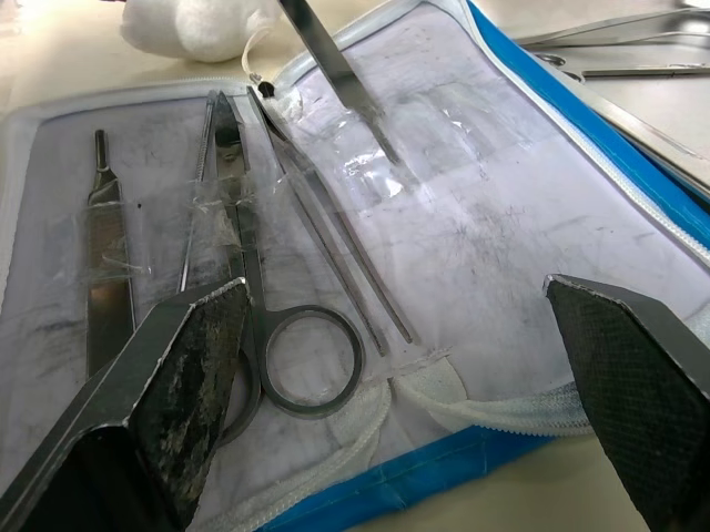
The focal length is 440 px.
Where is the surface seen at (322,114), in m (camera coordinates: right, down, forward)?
(-0.012, -0.055, 0.162)

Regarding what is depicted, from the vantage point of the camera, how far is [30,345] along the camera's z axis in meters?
0.105

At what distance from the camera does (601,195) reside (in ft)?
0.404

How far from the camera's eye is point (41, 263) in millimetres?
122

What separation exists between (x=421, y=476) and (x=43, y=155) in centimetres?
16.8

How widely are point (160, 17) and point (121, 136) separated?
0.084m

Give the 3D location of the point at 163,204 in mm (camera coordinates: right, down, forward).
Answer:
(-57, -17, 129)

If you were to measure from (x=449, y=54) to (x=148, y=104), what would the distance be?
0.419 feet

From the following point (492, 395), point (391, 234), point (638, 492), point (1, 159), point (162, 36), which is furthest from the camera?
point (162, 36)

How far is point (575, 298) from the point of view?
85 millimetres

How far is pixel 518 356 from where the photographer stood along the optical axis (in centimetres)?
9.4

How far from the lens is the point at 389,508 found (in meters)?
0.080

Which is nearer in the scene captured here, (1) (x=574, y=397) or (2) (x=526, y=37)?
(1) (x=574, y=397)

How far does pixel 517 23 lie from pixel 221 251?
0.744 feet

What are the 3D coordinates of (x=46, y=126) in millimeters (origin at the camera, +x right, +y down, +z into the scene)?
(-121, -53, 168)

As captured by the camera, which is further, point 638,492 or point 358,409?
point 358,409

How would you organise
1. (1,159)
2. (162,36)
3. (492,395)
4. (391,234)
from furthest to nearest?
(162,36), (1,159), (391,234), (492,395)

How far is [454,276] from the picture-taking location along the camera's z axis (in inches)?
4.32

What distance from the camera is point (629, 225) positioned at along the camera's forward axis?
0.115 m

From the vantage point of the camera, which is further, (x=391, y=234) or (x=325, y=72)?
(x=325, y=72)

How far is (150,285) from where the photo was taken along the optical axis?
109 millimetres

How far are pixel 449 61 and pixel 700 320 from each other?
135mm

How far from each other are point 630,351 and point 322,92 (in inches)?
5.65
